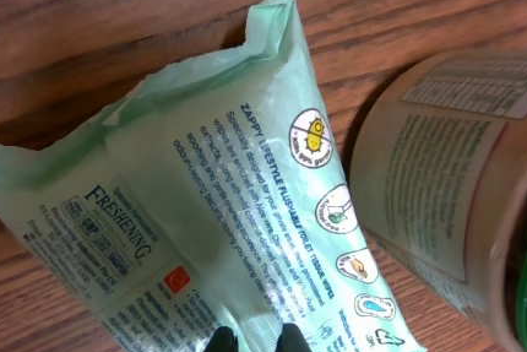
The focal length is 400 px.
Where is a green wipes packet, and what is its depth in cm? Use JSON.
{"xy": [179, 209], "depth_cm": 8.5}
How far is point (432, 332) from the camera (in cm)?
15.5
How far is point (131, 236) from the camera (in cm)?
8.5
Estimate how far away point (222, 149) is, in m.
0.081
